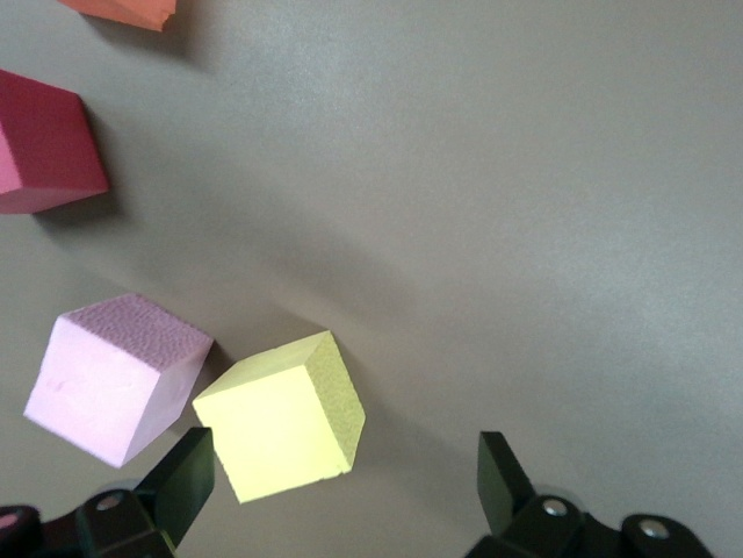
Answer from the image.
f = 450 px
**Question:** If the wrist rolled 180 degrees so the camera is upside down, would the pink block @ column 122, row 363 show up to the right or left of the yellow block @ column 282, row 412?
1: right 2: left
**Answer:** 1: right

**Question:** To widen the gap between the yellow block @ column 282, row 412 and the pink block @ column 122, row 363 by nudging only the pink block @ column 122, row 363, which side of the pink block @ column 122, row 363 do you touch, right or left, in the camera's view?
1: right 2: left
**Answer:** 1: right

